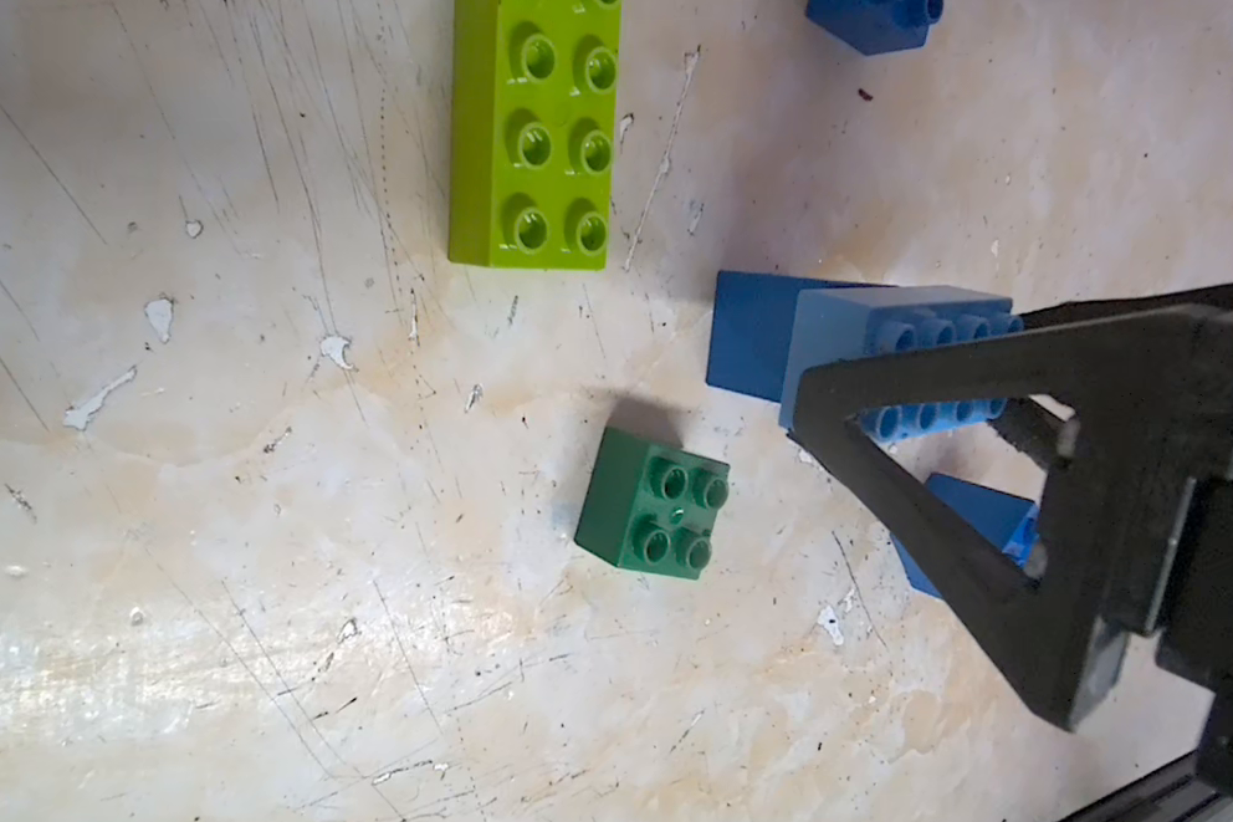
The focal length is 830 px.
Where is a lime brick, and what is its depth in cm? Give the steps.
Position in the image: (533, 103)
Opposite edges: (453, 96), (617, 100)
Apparent span = sqrt((617 - 453)^2 + (100 - 96)^2) = 164 px
Physical span ≈ 3.6 cm
Distance = focal length * physical span / apparent span = 830 * 3.6 / 164 = 18.2 cm
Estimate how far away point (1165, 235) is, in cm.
39.5
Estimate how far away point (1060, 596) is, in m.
0.139
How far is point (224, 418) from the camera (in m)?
0.171
